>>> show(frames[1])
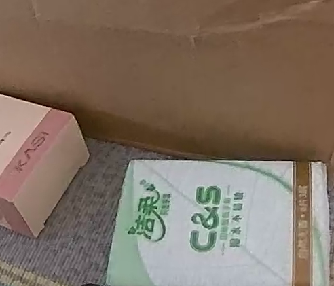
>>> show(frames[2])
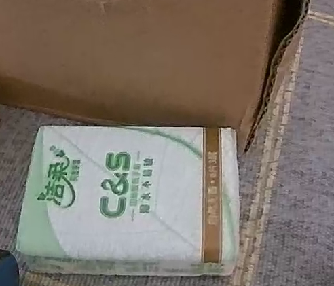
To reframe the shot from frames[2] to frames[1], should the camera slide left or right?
left
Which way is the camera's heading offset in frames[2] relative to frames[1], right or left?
right
